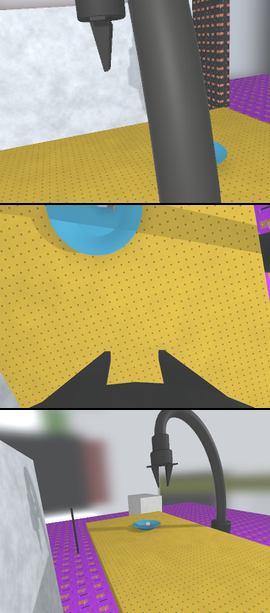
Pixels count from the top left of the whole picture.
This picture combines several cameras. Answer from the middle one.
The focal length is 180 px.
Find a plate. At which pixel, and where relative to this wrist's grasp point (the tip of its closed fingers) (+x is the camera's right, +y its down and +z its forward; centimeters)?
[95,226], offset (-6.7, -17.0, 18.0)

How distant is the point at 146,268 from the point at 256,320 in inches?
9.77

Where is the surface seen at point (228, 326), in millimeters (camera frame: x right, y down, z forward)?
(189, 40, 367)

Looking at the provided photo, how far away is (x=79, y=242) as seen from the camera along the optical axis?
304 mm

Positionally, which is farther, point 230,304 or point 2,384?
point 2,384

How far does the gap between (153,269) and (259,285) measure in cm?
21.0

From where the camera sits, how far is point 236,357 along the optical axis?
1.259ft

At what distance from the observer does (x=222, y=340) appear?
374 millimetres

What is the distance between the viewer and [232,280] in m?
0.35

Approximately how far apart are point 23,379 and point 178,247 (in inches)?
15.73

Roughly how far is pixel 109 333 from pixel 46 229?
0.21m

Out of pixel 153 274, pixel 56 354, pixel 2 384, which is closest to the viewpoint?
pixel 153 274

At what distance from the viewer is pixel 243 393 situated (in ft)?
1.33

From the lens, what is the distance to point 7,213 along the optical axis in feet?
0.99

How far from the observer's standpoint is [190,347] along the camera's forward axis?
0.37 metres

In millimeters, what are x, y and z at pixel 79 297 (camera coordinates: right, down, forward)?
(-103, -16, 339)

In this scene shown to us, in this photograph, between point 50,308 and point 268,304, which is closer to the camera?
point 50,308

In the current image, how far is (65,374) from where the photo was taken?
37.1 centimetres
